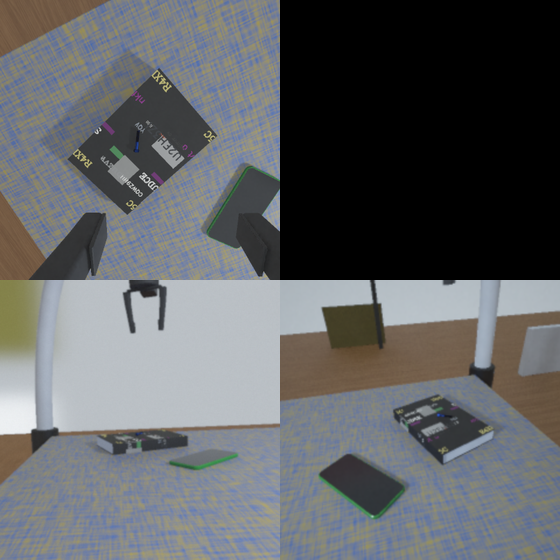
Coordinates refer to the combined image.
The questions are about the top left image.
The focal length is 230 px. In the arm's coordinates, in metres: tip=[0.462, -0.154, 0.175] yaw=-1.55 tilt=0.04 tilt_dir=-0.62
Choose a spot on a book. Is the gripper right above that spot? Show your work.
Book: pixel (157, 144)
Where the gripper would land: (153, 138)
Error right in the picture ≈ 0.006 m
Error up in the picture ≈ -0.009 m
Picture right, in the arm's axes = (cos(yaw), sin(yaw)) = (cos(-1.55), sin(-1.55)) = (0.021, -1.000)
Picture up, in the arm's axes = (-sin(yaw), cos(yaw)) = (1.000, 0.021)
Move = error right × picture right + error up × picture up = 0.006 × (0.021, -1.000) + (-0.009) × (1.000, 0.021) = (-0.009, -0.006) m
Target = tip + move = (0.462, -0.154) + (-0.009, -0.006) = (0.453, -0.160) m
Length of the move = √((-0.009)² + (-0.006)²) = 0.011 m
Lined up (within 0.02 m)? 0.011 < 0.02, so yes
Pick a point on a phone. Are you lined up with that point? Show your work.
Phone: pixel (243, 199)
Where the gripper would land: (153, 138)
Error right in the picture ≈ 0.164 m
Error up in the picture ≈ -0.114 m
Picture right, in the arm's axes = (cos(yaw), sin(yaw)) = (cos(-1.55), sin(-1.55)) = (0.021, -1.000)
Picture up, in the arm's axes = (-sin(yaw), cos(yaw)) = (1.000, 0.021)
Move = error right × picture right + error up × picture up = 0.164 × (0.021, -1.000) + (-0.114) × (1.000, 0.021) = (-0.111, -0.166) m
Target = tip + move = (0.462, -0.154) + (-0.111, -0.166) = (0.351, -0.320) m
Length of the move = √((-0.111)² + (-0.166)²) = 0.200 m
Lined up (within 0.02 m)? 0.200 ≥ 0.02, so no
